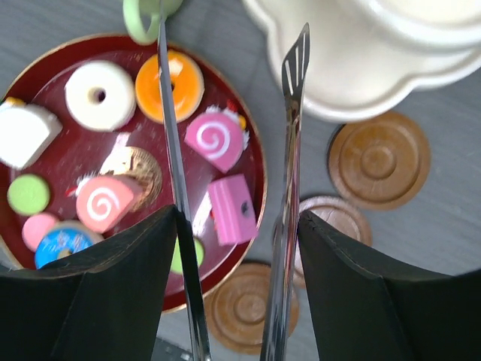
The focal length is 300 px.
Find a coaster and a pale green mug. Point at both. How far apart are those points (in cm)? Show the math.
Coaster: at (379, 156), depth ≈ 31.9 cm
Pale green mug: at (137, 35), depth ≈ 24.3 cm
Gap across the image ≈ 25.5 cm
Depth gap = 31.9 - 24.3 = 7.6 cm
Distance = √(gap across the image² + depth gap²) = √(25.5² + 7.6²) = 26.6 cm
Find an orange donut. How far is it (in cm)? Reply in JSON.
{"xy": [186, 74], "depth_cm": 28.6}
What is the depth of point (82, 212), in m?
0.297
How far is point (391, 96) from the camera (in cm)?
29.6
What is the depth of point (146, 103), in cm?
29.3
